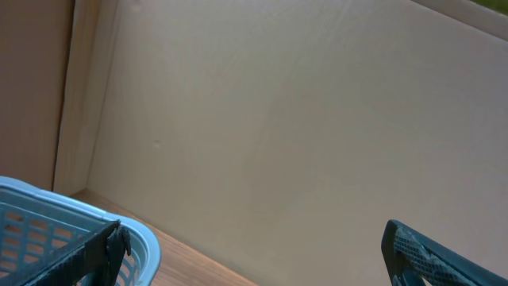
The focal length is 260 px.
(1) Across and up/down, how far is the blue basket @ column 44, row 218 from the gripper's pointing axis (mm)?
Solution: left: 305 mm, down: 189 mm
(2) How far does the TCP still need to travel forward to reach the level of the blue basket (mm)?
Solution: 213 mm
